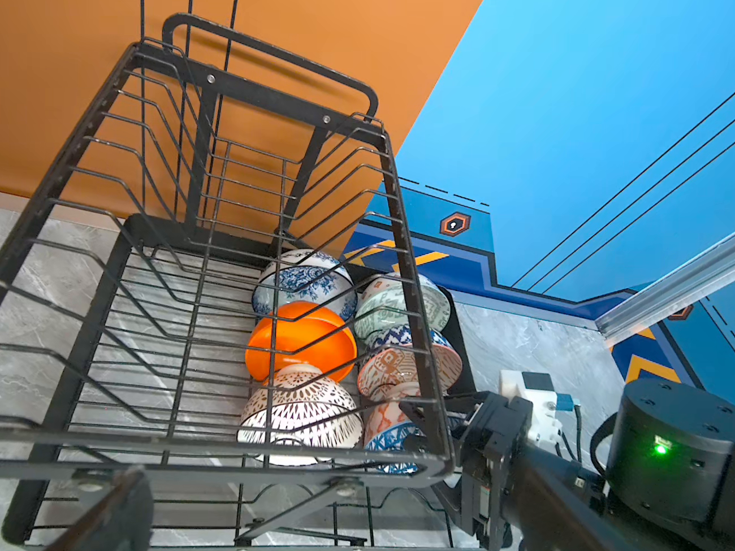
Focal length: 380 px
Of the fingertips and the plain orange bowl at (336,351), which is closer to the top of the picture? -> The plain orange bowl at (336,351).
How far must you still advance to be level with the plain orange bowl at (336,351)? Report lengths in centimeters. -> 25.7cm.
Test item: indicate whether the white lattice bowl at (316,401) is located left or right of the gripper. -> Left.
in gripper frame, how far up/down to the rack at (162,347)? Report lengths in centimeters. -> Down 16.0cm.
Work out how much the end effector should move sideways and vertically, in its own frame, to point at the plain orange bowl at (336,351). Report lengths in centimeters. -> Right 0.1cm / down 15.4cm.
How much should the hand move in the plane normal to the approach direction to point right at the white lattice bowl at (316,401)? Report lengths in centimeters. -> Left 1.6cm / down 14.4cm.
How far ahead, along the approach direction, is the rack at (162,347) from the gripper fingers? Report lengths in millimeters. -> 275mm.
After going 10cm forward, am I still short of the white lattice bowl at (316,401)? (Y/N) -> Y.
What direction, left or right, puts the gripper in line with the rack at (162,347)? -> Left.
